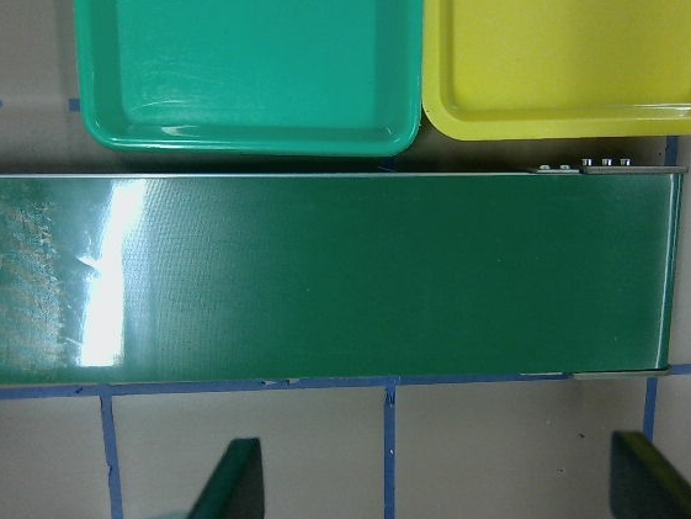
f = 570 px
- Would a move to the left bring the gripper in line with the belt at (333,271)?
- yes
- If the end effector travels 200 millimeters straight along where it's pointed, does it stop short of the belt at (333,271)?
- yes
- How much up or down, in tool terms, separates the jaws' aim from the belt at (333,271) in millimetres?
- 9 millimeters up
